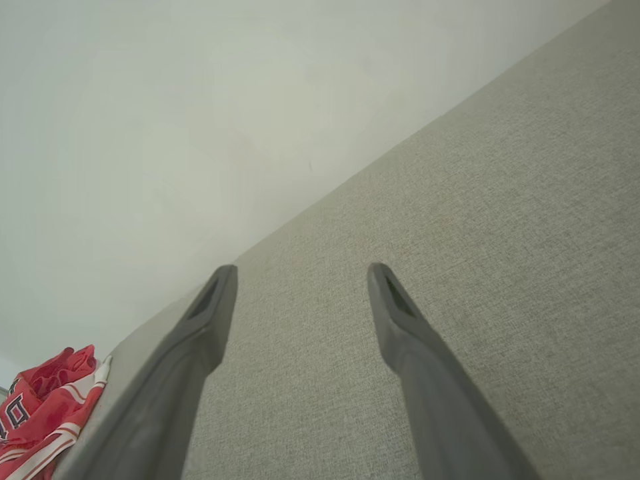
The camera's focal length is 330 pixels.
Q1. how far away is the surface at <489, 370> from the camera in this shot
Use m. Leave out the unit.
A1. 0.160

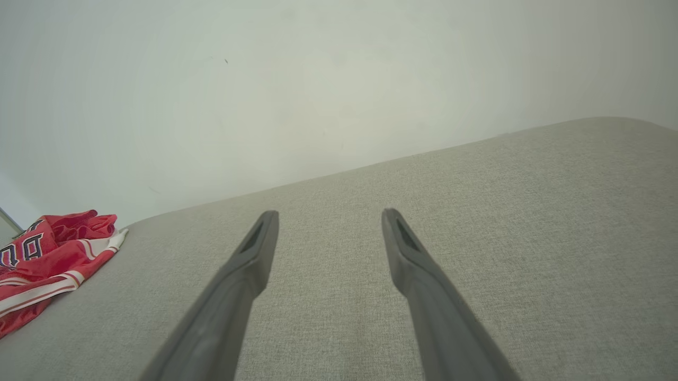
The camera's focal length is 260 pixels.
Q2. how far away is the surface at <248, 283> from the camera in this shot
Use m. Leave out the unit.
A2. 0.081

